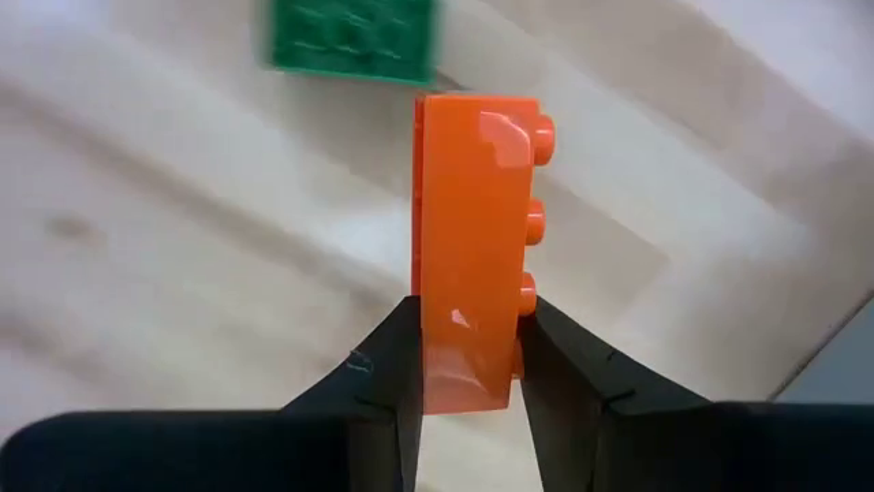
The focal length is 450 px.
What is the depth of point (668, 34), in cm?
18.2
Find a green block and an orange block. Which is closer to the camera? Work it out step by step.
Green block: pixel (342, 38), depth ≈ 16.2 cm
Orange block: pixel (484, 142), depth ≈ 7.8 cm
Comparison: 7.8 < 16.2
Answer: orange block
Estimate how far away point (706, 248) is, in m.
0.208
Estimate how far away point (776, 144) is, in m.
0.195
